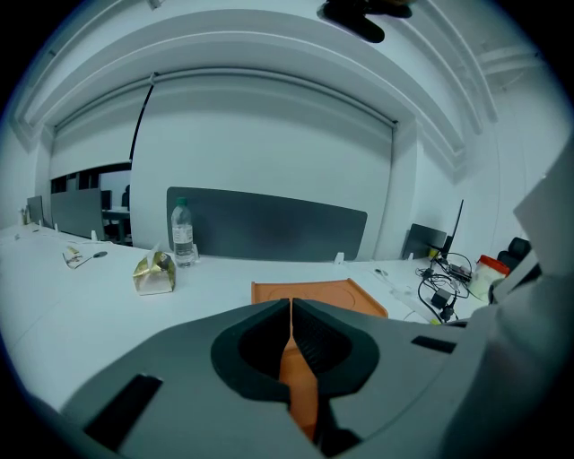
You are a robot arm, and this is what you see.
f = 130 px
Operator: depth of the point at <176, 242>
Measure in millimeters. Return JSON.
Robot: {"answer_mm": 363}
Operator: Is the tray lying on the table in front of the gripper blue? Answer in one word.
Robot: Orange
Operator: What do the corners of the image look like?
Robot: Dark, from the fisheye lens
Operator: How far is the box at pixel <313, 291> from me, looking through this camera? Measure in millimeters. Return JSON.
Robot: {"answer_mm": 282}
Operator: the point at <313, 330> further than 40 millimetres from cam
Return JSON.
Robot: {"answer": true}
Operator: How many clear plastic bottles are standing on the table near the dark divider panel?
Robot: There is one clear plastic bottle.
